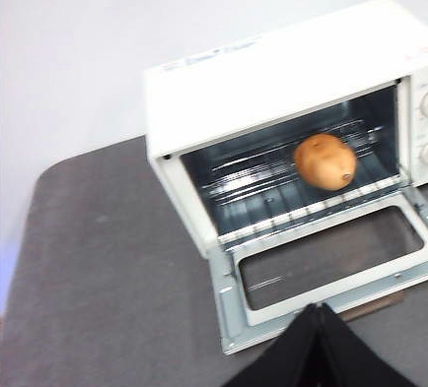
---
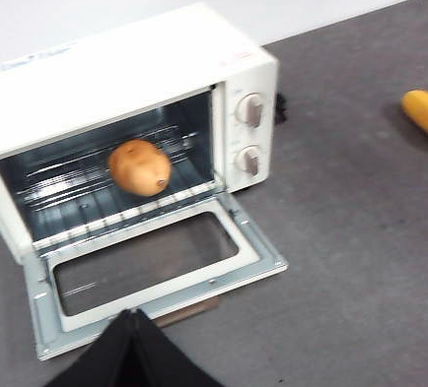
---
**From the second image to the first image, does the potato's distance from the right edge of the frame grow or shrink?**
shrink

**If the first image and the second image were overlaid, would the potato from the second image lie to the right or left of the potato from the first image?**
left

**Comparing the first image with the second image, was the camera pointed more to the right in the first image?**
no

